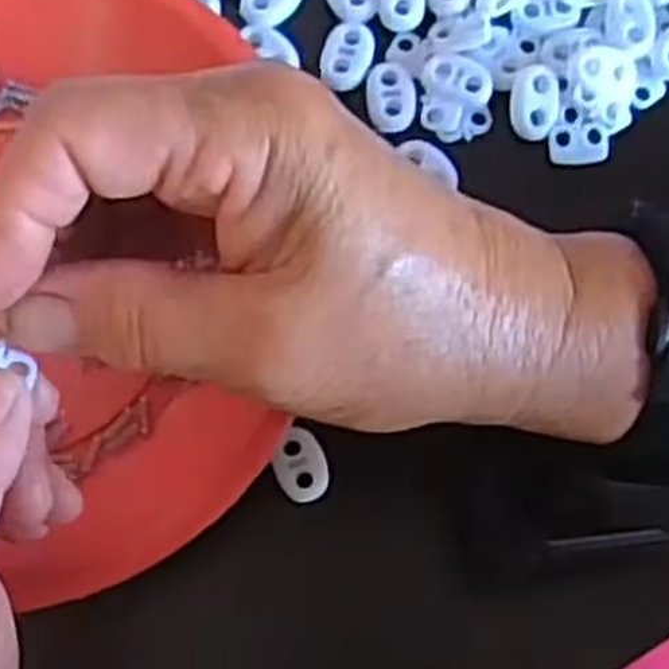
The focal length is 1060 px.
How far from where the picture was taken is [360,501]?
33.8 centimetres

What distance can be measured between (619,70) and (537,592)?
164 millimetres

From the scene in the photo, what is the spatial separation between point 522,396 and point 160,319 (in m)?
0.082

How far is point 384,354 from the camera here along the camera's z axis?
222mm

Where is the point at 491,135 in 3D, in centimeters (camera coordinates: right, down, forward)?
(5.0, -6.1, 34.6)

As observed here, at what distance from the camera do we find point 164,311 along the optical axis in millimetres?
222

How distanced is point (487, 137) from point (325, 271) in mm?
151

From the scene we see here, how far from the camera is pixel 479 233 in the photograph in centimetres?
23.3

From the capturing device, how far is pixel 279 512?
0.339 metres

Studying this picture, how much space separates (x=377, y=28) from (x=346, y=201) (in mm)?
160

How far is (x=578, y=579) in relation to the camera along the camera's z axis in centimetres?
31.4

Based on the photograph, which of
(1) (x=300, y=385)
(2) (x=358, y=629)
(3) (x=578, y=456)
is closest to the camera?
(1) (x=300, y=385)

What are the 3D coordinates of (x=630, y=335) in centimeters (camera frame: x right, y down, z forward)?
(6.6, 0.1, 24.0)

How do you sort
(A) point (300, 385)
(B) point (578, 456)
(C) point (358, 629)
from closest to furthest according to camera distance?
(A) point (300, 385) → (B) point (578, 456) → (C) point (358, 629)

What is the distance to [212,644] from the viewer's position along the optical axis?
331 mm

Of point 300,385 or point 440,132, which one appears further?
point 440,132

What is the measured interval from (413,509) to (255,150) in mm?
159

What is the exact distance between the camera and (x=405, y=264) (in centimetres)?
21.6

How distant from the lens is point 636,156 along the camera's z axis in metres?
0.346

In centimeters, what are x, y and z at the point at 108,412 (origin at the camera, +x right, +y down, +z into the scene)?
(-6.8, 2.4, 31.4)

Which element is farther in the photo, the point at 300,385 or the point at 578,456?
the point at 578,456

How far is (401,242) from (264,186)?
3.0 centimetres
